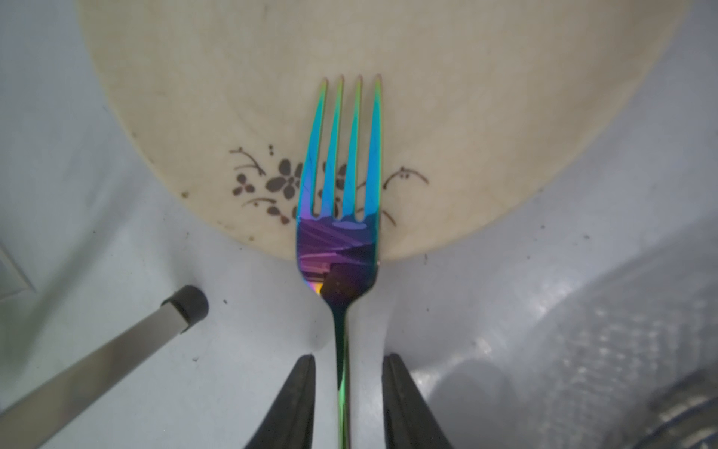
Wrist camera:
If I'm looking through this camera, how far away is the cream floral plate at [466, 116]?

8.0 cm

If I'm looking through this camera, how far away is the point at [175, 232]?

11.1 cm

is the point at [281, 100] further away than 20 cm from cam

no

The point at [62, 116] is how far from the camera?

11.4 cm

